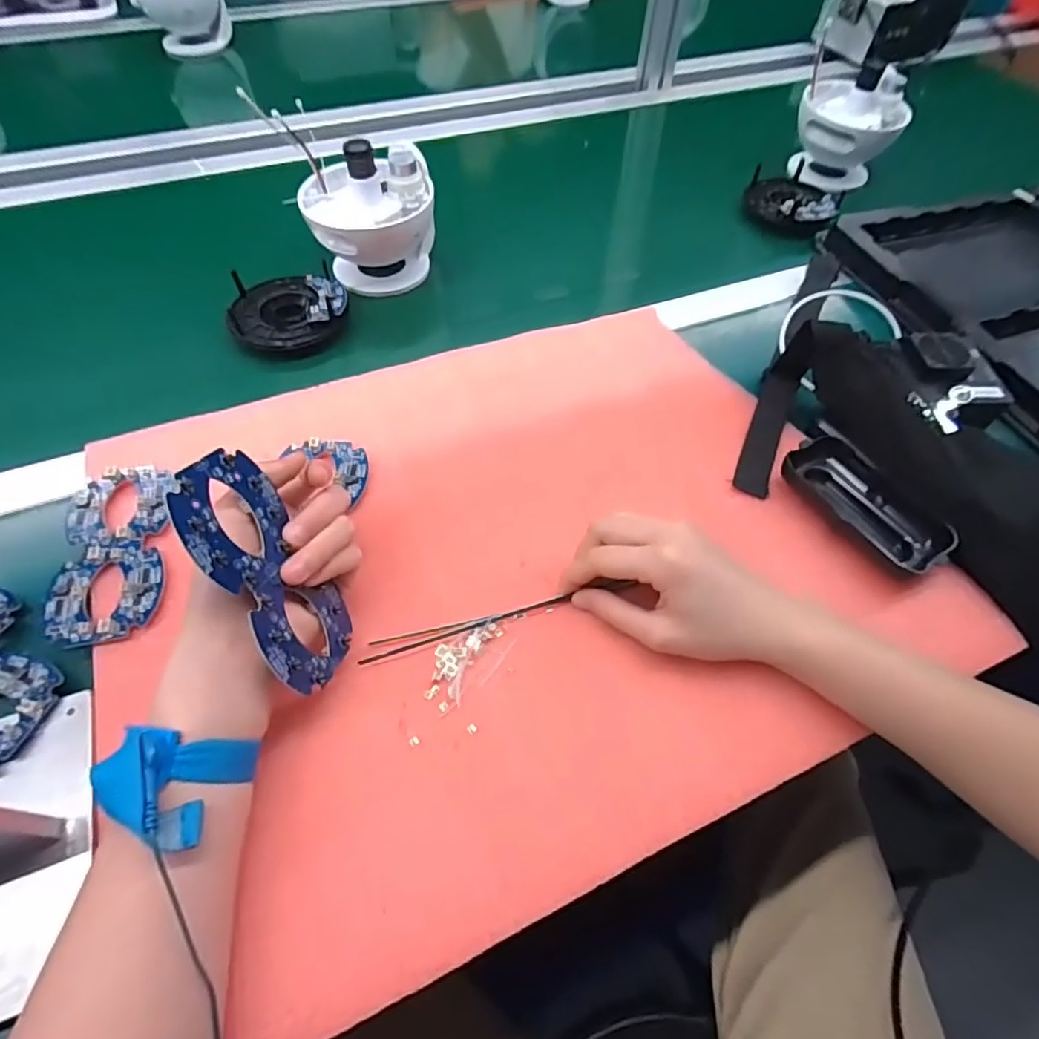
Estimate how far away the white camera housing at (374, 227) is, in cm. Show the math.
Endpoints: (365, 139), (365, 297)
Real span ~ 14.7 cm
Span in pixels = 297 - 139 = 158 px
Focal length ~ 570 px
Depth = focal length * real span / span in pixels = 570 * 14.7 / 158 = 53.0 cm
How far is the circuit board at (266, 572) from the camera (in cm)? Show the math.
Endpoints: (189, 465), (331, 679)
Real span ~ 13.0 cm
Span in pixels = sqrt((331 - 189)**2 + (679 - 465)**2) = 257 px
Depth = focal length * real span / span in pixels = 570 * 13.0 / 257 = 28.8 cm
